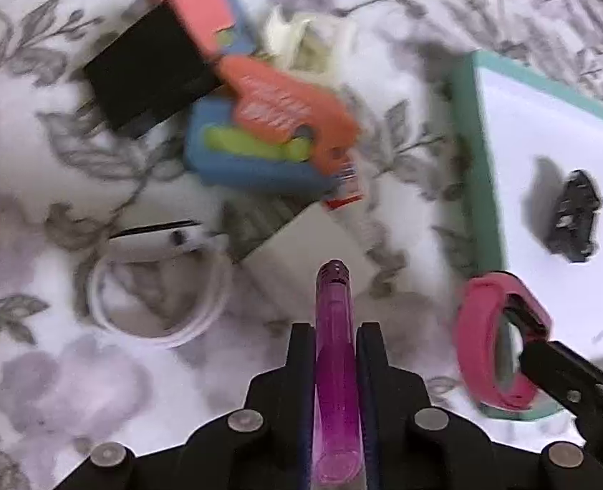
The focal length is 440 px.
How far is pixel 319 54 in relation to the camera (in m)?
0.207

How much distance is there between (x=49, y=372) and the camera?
0.156 metres

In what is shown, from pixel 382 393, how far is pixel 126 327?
0.401 feet

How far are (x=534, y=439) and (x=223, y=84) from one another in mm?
278

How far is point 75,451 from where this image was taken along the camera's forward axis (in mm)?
152

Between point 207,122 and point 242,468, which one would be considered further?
point 207,122

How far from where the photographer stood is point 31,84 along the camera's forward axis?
0.174 m

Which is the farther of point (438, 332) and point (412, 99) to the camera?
point (412, 99)

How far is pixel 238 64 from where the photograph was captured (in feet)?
0.589

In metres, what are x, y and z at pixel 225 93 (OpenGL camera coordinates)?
(-0.034, 0.066, -0.183)

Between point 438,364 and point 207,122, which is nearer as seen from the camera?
point 207,122

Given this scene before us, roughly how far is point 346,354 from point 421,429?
4.2 cm

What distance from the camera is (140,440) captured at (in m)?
0.163

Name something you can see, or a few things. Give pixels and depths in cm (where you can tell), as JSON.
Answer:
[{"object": "black box", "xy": [149, 75], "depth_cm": 16.3}, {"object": "coiled white cable", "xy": [160, 290]}, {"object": "translucent purple tube", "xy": [333, 375], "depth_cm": 11.1}]

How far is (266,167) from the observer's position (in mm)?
183

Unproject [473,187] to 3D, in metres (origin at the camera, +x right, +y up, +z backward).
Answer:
(0.102, 0.034, -0.246)

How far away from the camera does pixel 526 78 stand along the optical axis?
0.900 feet

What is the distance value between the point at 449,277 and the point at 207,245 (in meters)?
0.135
